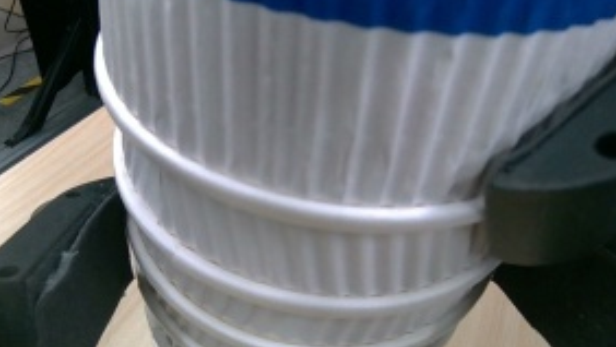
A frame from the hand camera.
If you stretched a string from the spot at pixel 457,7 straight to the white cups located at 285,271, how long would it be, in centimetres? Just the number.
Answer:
3.7
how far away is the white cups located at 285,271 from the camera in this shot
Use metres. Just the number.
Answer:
0.062
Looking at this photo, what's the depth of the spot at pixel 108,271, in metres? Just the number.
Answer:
0.083
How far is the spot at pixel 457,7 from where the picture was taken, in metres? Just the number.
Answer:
0.042
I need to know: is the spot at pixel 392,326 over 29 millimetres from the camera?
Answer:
yes
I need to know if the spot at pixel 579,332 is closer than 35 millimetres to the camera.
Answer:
no
